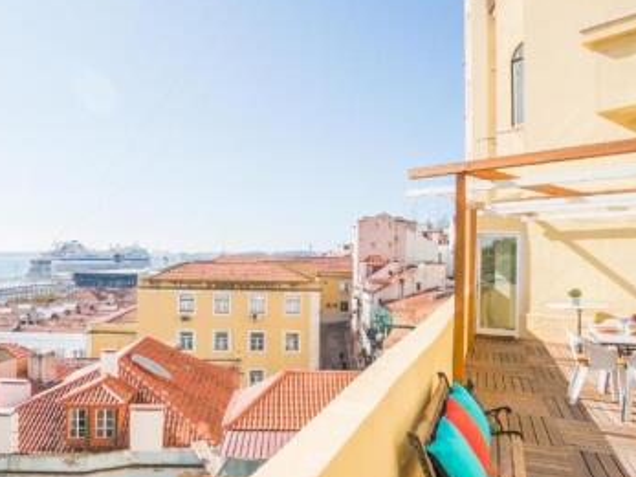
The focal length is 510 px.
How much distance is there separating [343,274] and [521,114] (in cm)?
3048

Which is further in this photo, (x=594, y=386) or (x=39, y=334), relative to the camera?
(x=39, y=334)

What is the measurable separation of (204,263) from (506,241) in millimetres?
21454

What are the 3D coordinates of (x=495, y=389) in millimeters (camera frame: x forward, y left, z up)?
(6476, -2157, -1878)

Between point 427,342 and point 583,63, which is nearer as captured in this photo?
point 427,342

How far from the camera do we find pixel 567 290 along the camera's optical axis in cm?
943

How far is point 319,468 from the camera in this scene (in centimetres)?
148

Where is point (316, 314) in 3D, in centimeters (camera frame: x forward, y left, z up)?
(2728, 21, -411)

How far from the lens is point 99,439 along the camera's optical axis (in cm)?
1262

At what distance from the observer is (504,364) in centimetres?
788

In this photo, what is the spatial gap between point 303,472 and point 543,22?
34.5 feet

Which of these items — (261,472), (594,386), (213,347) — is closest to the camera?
(261,472)

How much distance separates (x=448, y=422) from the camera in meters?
2.86

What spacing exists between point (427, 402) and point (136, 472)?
11238 millimetres

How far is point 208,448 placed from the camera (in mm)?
12644

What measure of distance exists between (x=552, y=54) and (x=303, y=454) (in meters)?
10.2

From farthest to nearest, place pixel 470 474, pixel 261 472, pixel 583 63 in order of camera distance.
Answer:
pixel 583 63, pixel 470 474, pixel 261 472

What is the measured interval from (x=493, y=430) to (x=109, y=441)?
11491 millimetres

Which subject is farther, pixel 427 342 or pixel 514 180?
pixel 514 180

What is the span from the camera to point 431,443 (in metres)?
2.71

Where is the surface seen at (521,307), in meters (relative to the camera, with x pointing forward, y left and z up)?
(10.28, -3.88, -1.35)

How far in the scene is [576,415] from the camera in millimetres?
5597

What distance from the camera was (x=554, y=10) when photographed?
9808 mm
